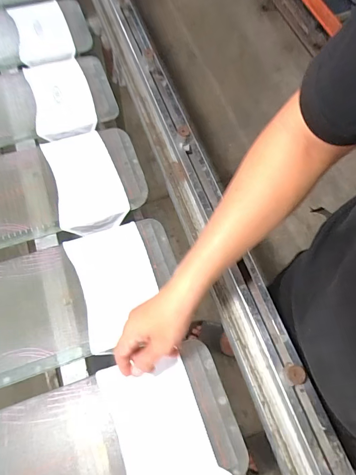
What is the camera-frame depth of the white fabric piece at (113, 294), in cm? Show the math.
Edge pixels: (80, 237), (111, 353)
Actual size across the view ≈ 20.5 cm
Size in pixels = √((111 − 80)² + (353 − 237)²) = 120 px
Focal length ≈ 340 px
Distance = focal length × actual size / size in pixels = 340 × 20.5 / 120 = 58.1 cm
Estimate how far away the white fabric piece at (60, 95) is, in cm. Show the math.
Edge pixels: (53, 62), (69, 137)
Actual size across the view ≈ 17.0 cm
Size in pixels = √((69 − 53)² + (137 − 62)²) = 77 px
Distance = focal length × actual size / size in pixels = 340 × 17.0 / 77 = 75.1 cm
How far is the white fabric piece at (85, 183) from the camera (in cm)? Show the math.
Edge pixels: (75, 136), (99, 231)
Actual size across the view ≈ 19.6 cm
Size in pixels = √((99 − 75)² + (231 − 136)²) = 98 px
Distance = focal length × actual size / size in pixels = 340 × 19.6 / 98 = 68.0 cm
